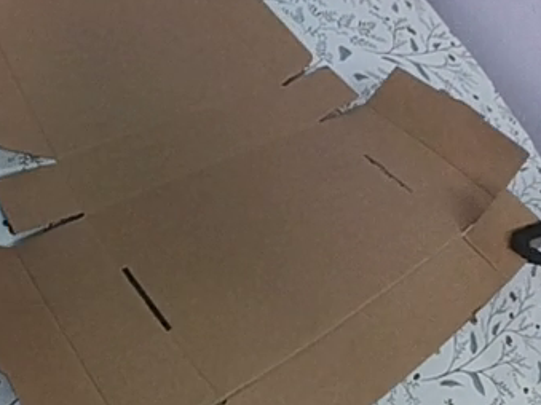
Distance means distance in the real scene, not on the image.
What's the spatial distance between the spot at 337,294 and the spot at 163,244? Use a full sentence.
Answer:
The spot at 337,294 and the spot at 163,244 sit about 0.137 metres from each other.
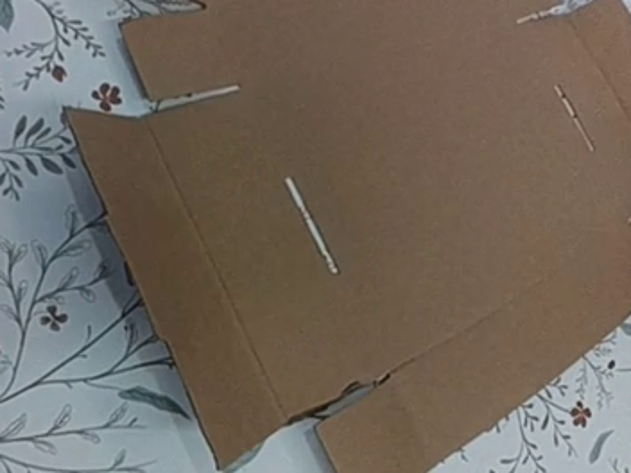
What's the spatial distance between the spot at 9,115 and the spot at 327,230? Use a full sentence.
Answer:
The spot at 9,115 and the spot at 327,230 sit about 0.184 metres from each other.
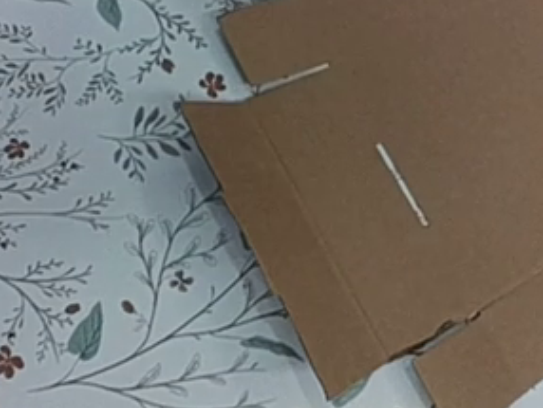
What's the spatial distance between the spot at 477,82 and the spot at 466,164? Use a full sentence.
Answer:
The spot at 477,82 and the spot at 466,164 sit about 0.063 metres from each other.
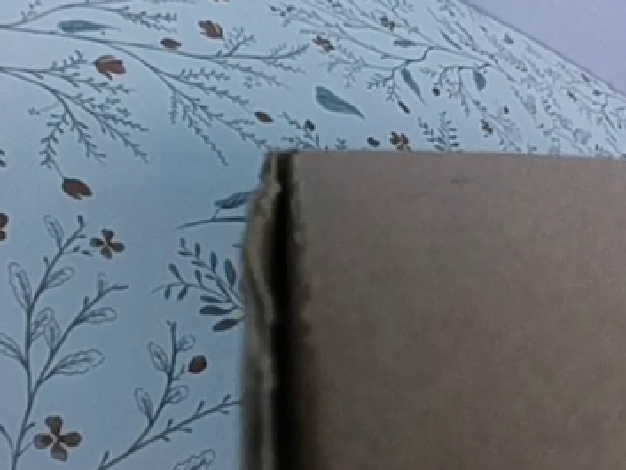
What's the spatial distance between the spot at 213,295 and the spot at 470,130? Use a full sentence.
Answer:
The spot at 213,295 and the spot at 470,130 sit about 0.254 metres from each other.
